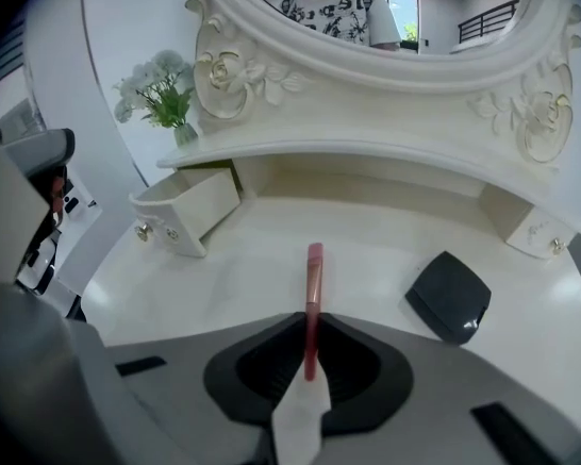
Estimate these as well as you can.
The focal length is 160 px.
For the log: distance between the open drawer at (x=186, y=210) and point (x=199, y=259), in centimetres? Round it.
~6 centimetres.
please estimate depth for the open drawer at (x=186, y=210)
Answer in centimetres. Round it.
~16 centimetres.
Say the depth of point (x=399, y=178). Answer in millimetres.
~228 millimetres.
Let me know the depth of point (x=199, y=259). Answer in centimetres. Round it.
~19 centimetres.
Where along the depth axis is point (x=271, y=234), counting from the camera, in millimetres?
~193 millimetres.
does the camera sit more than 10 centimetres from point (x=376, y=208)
Yes.
